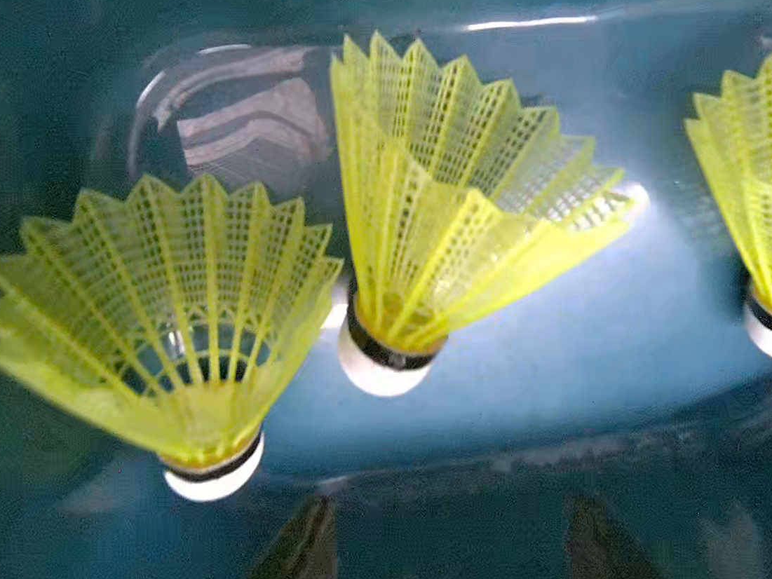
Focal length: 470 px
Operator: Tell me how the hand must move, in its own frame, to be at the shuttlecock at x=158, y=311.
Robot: left by 6.8 cm, up by 2.3 cm and forward by 3.3 cm
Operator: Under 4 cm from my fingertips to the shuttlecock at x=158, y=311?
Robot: nope
